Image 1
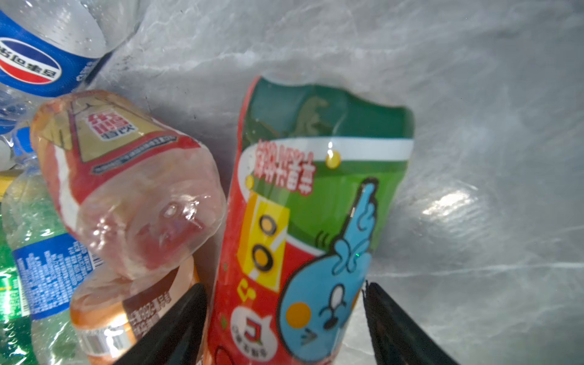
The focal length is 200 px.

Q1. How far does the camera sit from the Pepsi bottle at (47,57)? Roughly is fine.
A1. Roughly 5 in.

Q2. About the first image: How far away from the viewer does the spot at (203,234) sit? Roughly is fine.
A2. Roughly 4 in.

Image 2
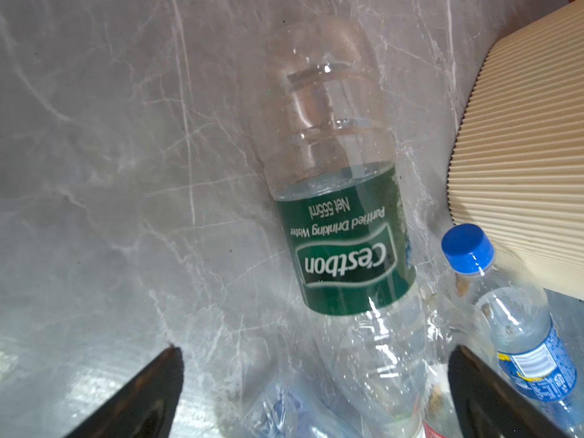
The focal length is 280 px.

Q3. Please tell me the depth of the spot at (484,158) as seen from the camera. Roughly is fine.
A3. Roughly 8 in.

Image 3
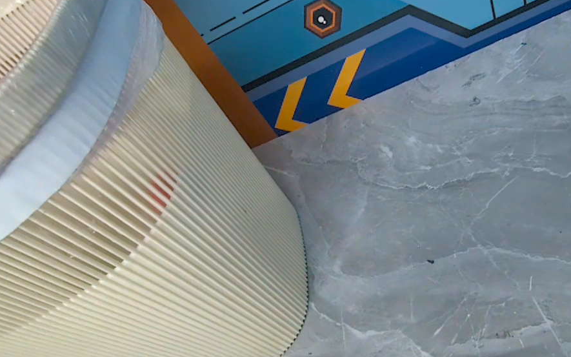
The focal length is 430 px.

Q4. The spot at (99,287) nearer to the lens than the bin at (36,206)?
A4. No.

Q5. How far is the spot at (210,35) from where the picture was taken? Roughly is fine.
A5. Roughly 21 in.

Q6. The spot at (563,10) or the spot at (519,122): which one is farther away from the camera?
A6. The spot at (563,10).

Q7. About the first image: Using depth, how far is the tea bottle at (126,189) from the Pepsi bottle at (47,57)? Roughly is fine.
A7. Roughly 5 in.

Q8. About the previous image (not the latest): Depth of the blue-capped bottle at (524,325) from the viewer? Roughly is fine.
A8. Roughly 8 in.

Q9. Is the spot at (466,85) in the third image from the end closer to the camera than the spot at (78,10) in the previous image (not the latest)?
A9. Yes.

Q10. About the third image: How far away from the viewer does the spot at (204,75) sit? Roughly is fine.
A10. Roughly 23 in.

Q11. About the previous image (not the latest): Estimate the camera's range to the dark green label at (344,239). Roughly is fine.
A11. Roughly 5 in.

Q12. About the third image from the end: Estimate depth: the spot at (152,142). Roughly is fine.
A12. Roughly 3 in.

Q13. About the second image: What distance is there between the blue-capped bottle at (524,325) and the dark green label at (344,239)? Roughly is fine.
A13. Roughly 7 in.

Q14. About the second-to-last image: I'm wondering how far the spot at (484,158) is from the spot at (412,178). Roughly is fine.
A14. Roughly 2 in.

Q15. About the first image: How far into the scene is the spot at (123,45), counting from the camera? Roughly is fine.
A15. Roughly 6 in.

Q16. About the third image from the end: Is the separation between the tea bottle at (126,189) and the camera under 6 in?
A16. Yes.

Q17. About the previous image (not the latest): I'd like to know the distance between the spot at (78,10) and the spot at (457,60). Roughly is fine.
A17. Roughly 10 in.

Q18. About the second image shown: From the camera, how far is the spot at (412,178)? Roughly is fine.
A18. Roughly 8 in.

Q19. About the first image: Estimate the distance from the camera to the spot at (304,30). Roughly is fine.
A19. Roughly 4 in.

